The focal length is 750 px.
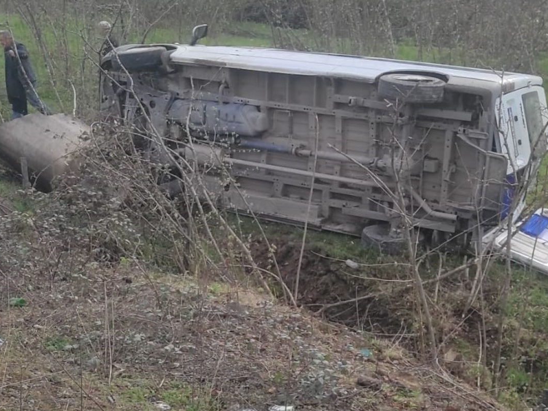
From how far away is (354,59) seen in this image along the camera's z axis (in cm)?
870

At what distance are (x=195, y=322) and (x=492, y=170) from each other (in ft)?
11.9

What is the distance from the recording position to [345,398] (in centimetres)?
446

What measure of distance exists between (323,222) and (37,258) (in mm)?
3519

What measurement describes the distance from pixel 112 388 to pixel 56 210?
3102mm

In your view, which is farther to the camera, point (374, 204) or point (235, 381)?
point (374, 204)

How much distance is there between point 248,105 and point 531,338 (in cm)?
388

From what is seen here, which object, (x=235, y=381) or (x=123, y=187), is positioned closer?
(x=235, y=381)

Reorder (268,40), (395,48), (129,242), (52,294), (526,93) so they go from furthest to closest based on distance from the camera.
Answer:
(268,40), (395,48), (526,93), (129,242), (52,294)

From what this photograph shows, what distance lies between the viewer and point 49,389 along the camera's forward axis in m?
4.14

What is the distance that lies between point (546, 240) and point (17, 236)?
5479mm

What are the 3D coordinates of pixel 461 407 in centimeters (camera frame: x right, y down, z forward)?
(114, 122, 457)

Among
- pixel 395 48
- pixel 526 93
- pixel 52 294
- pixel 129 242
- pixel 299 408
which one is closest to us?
pixel 299 408

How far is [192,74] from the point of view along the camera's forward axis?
347 inches

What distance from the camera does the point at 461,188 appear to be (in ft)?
25.5

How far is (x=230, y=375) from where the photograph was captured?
455cm

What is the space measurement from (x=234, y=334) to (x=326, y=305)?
1586 mm

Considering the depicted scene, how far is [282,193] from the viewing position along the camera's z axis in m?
8.71

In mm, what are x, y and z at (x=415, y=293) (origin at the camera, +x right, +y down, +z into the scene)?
(1172, 731, 6270)

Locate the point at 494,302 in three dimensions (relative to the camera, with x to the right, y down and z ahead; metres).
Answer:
(2.10, 0.92, 7.23)

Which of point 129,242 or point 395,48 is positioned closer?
point 129,242

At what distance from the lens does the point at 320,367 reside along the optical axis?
453 centimetres

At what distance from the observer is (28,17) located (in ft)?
42.3
